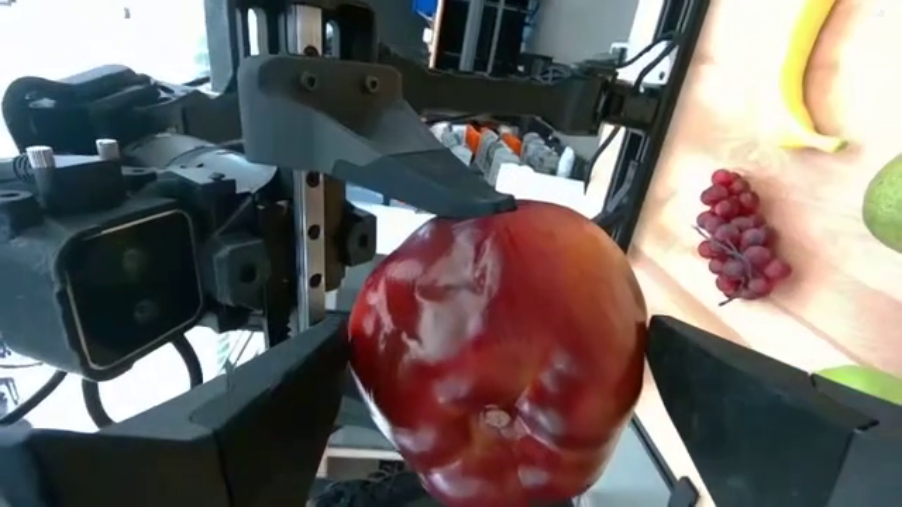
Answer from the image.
Query: Using a heat-style depth colormap where near is light and far is dark, would the banana or the red apple be the darker patch? Answer the red apple or the banana.
Result: The banana.
Query: After rotating the image 360 degrees, is the red apple on the right or left of the banana?
Result: Left.
Query: Suppose I flip the picture like a mirror. Where does the red apple land relative to the green pear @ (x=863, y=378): left or right?
Result: Right.
Query: To push the banana off the nearer of the photo's left and right edges, which side of it do I poke, right or left?
Result: Left.
Query: Camera's-eye view: which sideways move, right or left, would risk hitting the green pear?
Result: Right.
